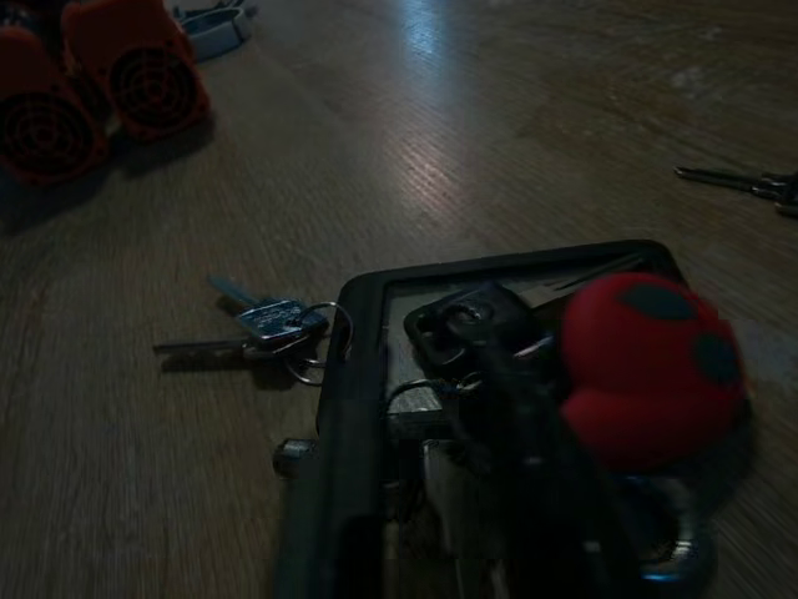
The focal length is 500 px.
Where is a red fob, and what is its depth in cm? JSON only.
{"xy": [652, 361], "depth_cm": 11.5}
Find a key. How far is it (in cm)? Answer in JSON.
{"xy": [777, 190], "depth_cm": 17.9}
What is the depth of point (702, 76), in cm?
25.3
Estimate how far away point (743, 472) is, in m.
0.117
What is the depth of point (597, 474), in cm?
7.4
